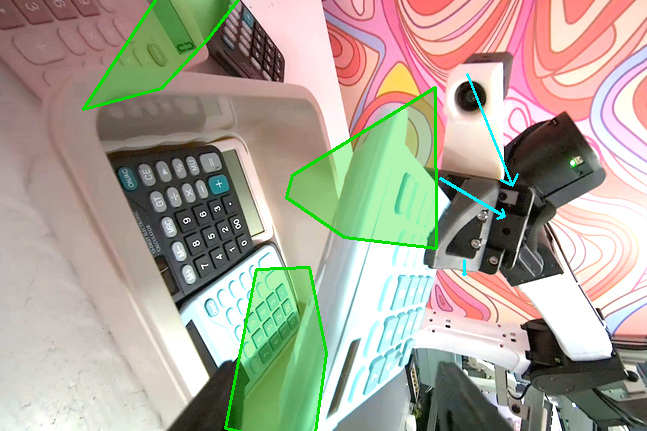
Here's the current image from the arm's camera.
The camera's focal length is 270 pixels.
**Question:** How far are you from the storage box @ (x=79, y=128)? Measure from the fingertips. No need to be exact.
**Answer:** Close to 6 inches.

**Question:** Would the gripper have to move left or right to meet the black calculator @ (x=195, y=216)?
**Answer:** Left, as far as I can tell.

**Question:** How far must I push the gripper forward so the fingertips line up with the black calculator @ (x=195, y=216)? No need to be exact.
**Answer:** Around 6 inches to go.

